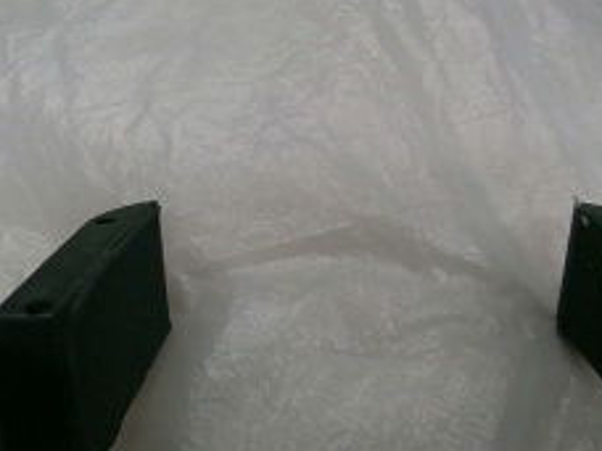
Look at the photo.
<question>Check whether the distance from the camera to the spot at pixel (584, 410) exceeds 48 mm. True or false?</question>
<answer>True</answer>
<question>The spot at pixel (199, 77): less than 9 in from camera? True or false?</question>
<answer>True</answer>
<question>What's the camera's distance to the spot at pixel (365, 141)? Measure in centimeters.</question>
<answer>14.1 cm</answer>
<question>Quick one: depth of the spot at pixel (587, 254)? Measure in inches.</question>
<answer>3.6 in</answer>
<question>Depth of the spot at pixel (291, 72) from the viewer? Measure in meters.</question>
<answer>0.150 m</answer>
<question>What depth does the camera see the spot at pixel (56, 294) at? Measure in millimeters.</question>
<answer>70 mm</answer>
